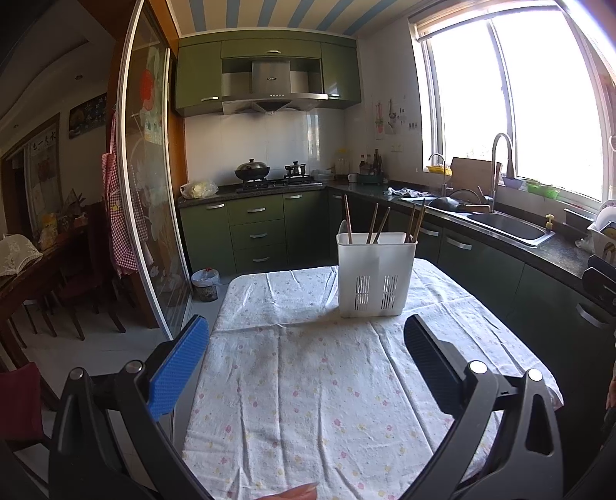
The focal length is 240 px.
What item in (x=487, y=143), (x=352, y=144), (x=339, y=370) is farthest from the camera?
(x=352, y=144)

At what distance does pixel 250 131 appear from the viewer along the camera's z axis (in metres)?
2.156

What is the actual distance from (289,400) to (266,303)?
261 mm

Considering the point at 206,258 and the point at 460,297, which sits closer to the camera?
the point at 460,297

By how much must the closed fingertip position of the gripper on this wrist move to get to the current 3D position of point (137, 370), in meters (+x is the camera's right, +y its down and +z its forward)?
(-0.057, 0.005, -0.073)

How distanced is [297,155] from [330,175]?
41.3 centimetres

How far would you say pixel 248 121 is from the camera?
6.937 ft

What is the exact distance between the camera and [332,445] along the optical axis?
0.214m

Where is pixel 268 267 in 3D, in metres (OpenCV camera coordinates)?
(-0.346, 0.137, 2.149)

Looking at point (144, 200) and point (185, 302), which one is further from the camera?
point (185, 302)

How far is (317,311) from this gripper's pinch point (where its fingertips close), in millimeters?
363

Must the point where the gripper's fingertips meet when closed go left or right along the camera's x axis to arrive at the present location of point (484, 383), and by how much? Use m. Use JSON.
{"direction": "right", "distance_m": 0.057}

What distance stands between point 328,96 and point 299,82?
0.502 m

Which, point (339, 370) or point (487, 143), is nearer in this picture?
point (339, 370)

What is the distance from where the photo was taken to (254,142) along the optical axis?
2207 millimetres

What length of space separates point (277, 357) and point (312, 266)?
6.321 feet

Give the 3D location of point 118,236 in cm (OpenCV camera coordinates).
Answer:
(-107.2, -9.0, 104.4)

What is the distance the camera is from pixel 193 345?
0.282 feet

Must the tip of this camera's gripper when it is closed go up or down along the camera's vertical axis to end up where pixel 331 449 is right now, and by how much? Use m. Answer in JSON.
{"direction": "down", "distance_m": 0.200}

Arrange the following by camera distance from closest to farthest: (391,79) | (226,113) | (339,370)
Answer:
(339,370)
(391,79)
(226,113)

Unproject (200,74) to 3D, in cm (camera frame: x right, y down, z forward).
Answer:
(-92.3, -156.0, 149.0)

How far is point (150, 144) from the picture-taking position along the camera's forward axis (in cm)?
114.1

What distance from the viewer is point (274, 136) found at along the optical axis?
7.374 feet

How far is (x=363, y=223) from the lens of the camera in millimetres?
1522

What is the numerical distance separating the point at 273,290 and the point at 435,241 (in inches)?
29.22

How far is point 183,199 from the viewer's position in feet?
5.742

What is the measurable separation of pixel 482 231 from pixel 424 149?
45.17 inches
